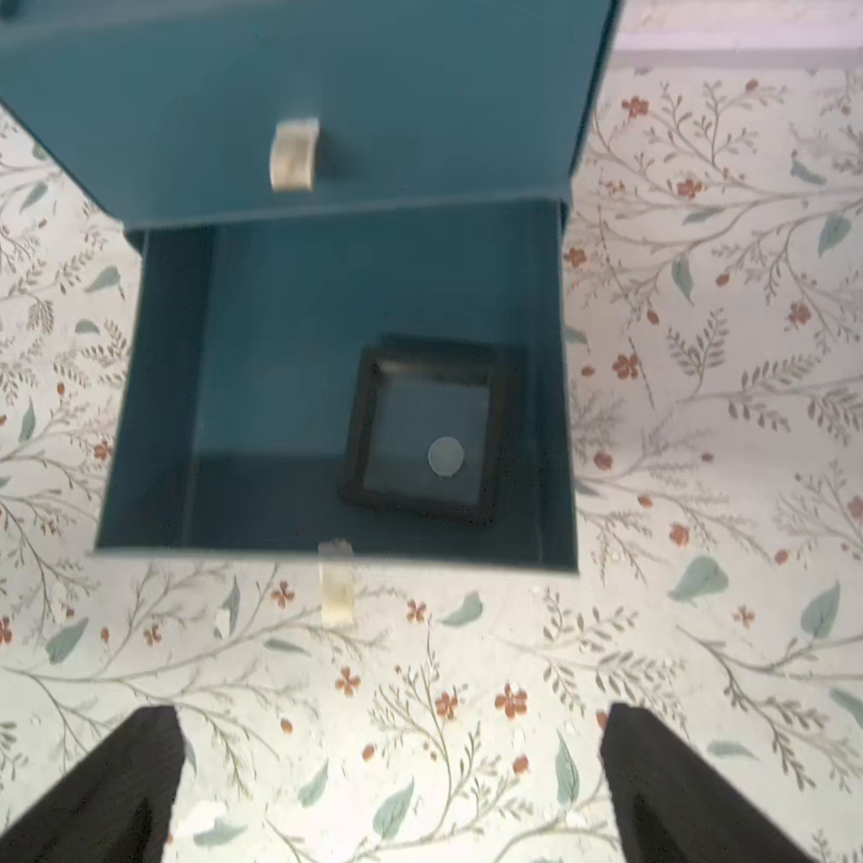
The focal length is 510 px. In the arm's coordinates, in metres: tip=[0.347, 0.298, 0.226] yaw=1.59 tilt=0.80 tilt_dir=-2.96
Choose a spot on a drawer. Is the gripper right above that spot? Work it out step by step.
Drawer: pixel (266, 298)
Going straight down, the gripper lands at: (454, 667)
Offset right in the image ~ -0.092 m
Offset up in the image ~ 0.179 m
Image right, in the arm's axes = (cos(yaw), sin(yaw)) = (cos(1.59), sin(1.59)) = (-0.019, 1.000)
Image up, in the arm's axes = (-sin(yaw), cos(yaw)) = (-1.000, -0.019)
Move = offset right * image right + offset up * image up = -0.092 * (-0.019, 1.000) + 0.179 * (-1.000, -0.019) = (-0.177, -0.095) m
Goal = tip + move = (0.347, 0.298) + (-0.177, -0.095) = (0.170, 0.203) m
Length of the move = sqrt((-0.177)**2 + (-0.095)**2) = 0.201 m
Lined up (within 0.02 m)? 0.201 >= 0.02, so no
